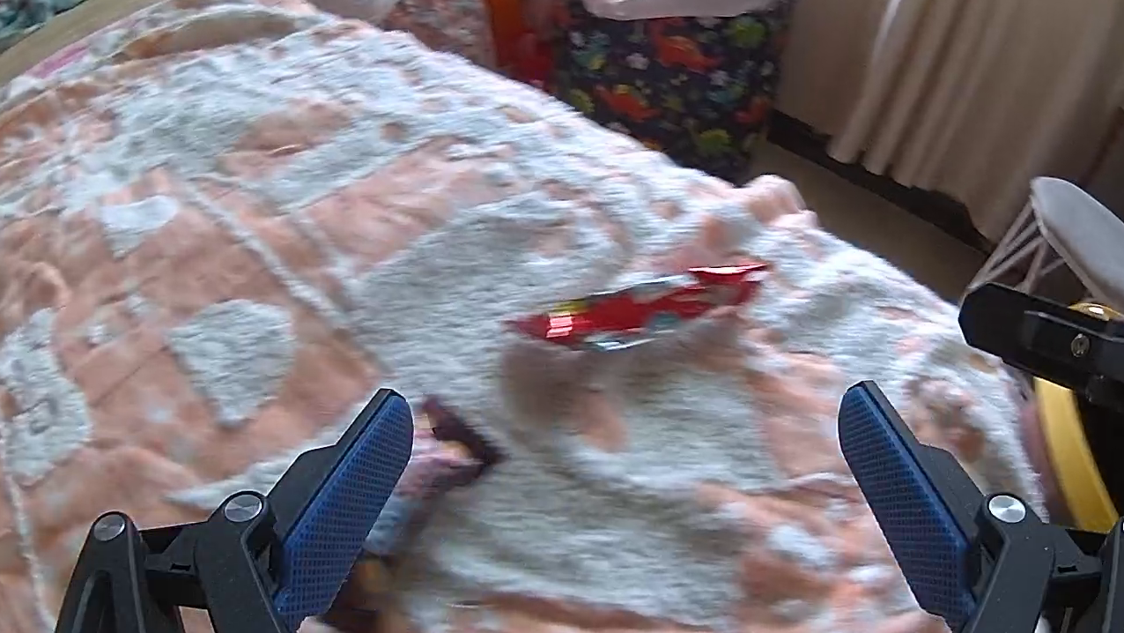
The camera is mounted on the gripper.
whats closer to the camera the red snack wrapper seen at [638, 308] or the dinosaur-print bag
red snack wrapper
The peach-and-white blanket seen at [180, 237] vs the dark purple wrapper seen at [453, 457], which is nearer the lens?
dark purple wrapper
What does the red snack wrapper seen at [638, 308] measure across (centimetres)?
2.1
